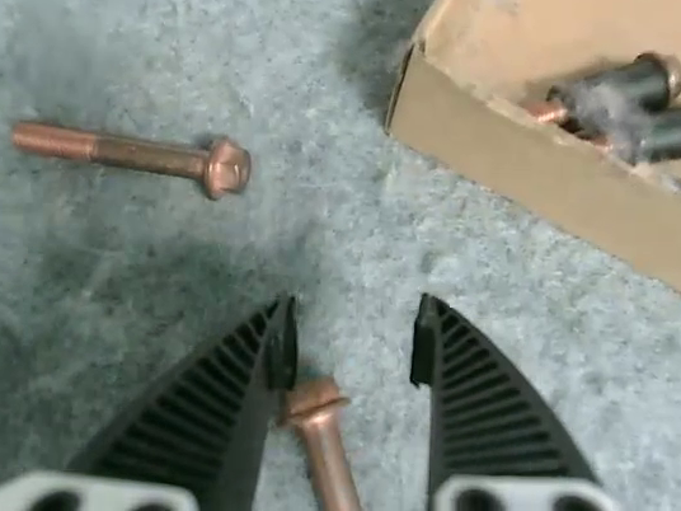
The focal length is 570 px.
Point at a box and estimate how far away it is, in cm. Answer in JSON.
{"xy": [519, 155], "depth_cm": 16.3}
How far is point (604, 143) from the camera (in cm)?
18.4
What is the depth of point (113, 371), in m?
0.157
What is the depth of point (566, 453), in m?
0.082
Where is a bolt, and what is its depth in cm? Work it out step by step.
Location: (131, 153)
Edge pixels: (31, 153), (251, 170)
Size in pixels = √((251 - 31)² + (170 - 153)²) = 221 px
True size ≈ 6.8 cm
Depth = focal length × true size / size in pixels = 570 × 6.8 / 221 = 17.5 cm
